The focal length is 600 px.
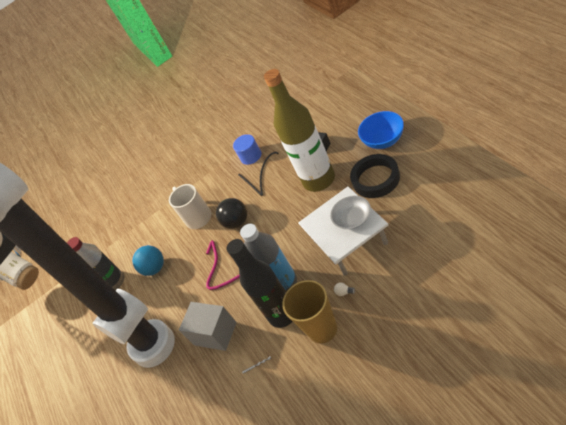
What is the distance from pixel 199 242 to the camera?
1.333 m

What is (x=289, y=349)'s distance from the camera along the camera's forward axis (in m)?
1.094

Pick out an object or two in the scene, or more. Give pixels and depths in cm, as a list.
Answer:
- bowl (350, 212): 114.7 cm
- bottle (260, 284): 102.0 cm

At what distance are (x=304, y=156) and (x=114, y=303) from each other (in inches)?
18.41

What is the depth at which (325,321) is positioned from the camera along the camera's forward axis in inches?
40.20

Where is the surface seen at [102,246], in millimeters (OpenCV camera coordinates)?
(-841, 160, 2790)

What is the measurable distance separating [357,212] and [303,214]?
0.561ft

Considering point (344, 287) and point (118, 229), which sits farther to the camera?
point (118, 229)

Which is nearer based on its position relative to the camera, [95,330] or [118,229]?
[95,330]

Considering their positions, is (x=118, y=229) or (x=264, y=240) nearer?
(x=264, y=240)

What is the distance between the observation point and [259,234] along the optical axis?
1.073 metres

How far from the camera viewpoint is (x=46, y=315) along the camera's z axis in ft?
4.448

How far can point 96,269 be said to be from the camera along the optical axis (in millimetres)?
1270

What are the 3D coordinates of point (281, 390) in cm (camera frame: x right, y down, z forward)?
(-0.2, 31.1, 104.9)

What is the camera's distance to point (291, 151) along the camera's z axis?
1.218 meters

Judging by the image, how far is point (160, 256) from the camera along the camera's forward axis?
129.4cm

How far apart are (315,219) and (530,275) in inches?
15.73

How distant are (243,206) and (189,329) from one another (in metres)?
0.302
